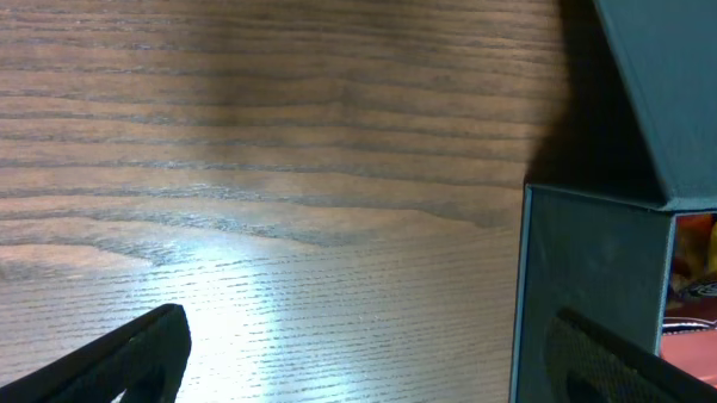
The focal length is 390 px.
### In the wrist view, how should the gripper be shifted to sit in line with the lid (millimeters)?
right 132, up 67

### Question for the scene: gripper goes 200 mm ahead in its facing direction — is the lid still beyond it?
Nope

